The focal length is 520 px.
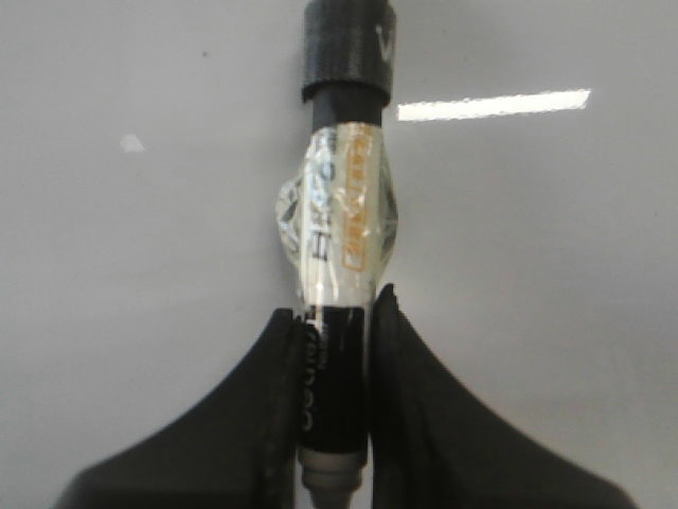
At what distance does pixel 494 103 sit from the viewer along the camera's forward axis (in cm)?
13.2

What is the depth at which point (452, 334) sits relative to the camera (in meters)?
0.14

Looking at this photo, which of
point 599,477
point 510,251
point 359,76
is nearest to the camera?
point 599,477

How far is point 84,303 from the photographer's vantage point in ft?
0.48

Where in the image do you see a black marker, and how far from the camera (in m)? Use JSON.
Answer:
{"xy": [337, 275], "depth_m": 0.112}

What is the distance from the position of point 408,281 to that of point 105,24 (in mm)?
103

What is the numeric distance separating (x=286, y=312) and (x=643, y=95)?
0.334 ft

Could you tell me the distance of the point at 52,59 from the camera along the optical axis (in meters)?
0.14

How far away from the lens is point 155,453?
6.3 centimetres

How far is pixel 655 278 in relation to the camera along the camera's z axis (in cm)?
13.6

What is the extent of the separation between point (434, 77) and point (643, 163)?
0.06 m

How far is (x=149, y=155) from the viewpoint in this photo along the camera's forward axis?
0.456 feet

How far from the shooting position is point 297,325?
0.11m

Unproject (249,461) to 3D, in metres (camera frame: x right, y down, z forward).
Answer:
(-0.011, 0.027, 0.061)

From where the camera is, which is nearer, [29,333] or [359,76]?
[359,76]

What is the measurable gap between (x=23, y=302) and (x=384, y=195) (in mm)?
107

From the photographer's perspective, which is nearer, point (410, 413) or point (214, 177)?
point (410, 413)

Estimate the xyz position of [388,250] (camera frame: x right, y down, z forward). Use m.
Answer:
(0.011, 0.005, 0.123)
